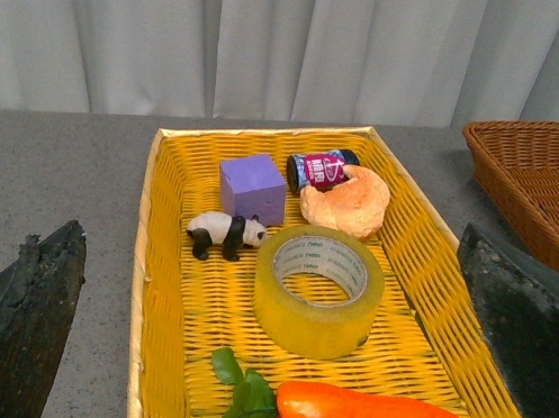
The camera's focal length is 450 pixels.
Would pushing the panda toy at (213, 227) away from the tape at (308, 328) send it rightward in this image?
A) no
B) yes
A) no
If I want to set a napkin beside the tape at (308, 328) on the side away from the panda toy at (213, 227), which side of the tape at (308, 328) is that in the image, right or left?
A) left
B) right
B) right
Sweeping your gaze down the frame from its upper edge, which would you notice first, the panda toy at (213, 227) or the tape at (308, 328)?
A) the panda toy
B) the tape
A) the panda toy
